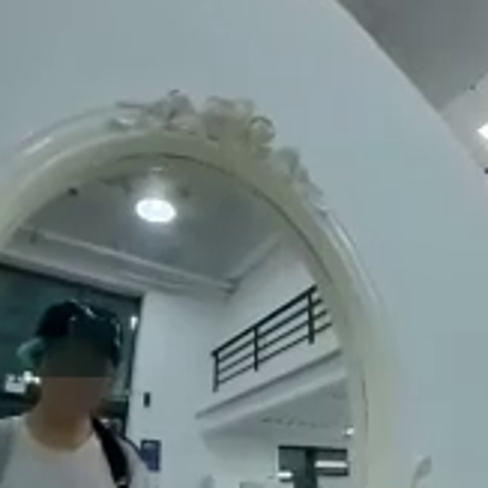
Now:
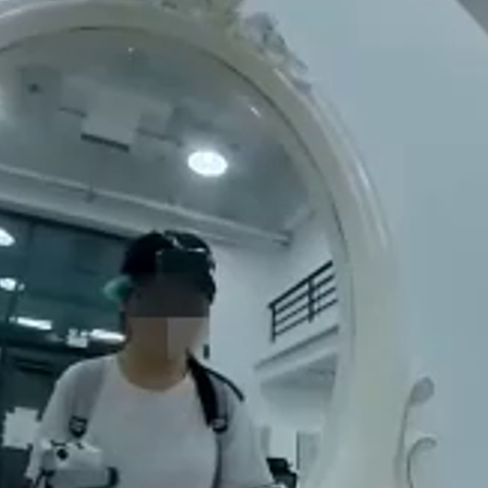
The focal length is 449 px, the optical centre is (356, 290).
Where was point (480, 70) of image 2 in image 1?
[441, 157]
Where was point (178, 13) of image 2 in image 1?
[219, 145]
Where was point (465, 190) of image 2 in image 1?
[442, 287]
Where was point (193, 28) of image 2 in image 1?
[230, 158]
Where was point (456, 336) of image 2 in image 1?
[442, 418]
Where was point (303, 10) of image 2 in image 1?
[312, 131]
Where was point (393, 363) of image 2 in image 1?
[402, 447]
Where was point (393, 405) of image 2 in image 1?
[404, 481]
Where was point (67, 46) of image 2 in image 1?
[123, 172]
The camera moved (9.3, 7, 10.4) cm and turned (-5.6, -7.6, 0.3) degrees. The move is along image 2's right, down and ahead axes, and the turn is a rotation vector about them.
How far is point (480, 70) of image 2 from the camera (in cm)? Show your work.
In image 1: (441, 157)
Lens distortion: too large to triangulate
Estimated depth ~ 90.9 cm
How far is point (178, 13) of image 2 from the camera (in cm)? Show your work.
In image 1: (219, 145)
Lens distortion: too large to triangulate
Estimated depth ~ 42.4 cm
